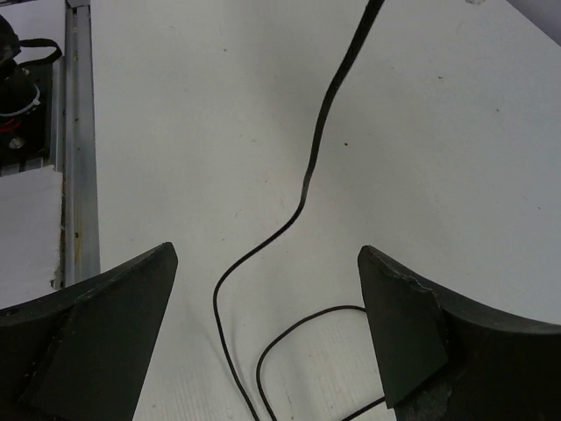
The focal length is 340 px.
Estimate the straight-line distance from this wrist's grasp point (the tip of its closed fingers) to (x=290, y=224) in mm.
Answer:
235

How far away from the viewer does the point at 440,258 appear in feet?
1.176

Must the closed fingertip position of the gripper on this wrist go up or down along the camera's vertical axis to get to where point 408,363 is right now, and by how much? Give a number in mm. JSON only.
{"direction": "down", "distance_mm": 25}

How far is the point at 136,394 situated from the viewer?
4.38 inches

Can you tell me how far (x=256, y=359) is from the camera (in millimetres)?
316

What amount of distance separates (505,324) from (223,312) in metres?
0.298

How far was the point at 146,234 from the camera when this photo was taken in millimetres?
385

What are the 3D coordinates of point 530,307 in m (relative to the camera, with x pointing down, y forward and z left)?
(0.089, 0.330, -0.243)

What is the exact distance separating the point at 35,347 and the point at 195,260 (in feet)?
1.010

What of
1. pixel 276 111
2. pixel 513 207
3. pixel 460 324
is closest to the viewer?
pixel 460 324

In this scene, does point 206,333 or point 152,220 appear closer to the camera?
point 206,333

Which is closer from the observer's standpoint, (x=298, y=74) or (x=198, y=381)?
(x=198, y=381)

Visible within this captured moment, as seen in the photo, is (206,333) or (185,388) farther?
(206,333)

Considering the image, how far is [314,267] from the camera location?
1.176 feet

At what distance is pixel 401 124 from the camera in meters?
0.452

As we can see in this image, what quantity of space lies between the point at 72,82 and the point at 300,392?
1.812ft

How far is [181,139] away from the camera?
17.84 inches

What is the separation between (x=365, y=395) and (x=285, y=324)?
0.093 metres

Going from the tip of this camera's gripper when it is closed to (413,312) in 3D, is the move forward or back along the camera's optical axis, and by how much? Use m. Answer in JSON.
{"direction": "back", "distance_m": 0.055}

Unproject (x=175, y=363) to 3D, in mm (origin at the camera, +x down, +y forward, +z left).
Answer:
(137, 316, 97)

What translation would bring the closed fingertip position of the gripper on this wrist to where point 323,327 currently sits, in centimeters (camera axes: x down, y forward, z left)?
(9.0, 17.9, -4.7)

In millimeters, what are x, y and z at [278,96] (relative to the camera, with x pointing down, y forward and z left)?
(-169, 487, 3)

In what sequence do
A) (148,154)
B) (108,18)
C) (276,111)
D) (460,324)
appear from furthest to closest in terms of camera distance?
1. (108,18)
2. (276,111)
3. (148,154)
4. (460,324)

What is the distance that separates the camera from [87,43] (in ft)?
1.900

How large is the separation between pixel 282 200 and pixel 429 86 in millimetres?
282

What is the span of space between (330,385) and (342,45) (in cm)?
48.5

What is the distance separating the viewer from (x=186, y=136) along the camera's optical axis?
17.94 inches
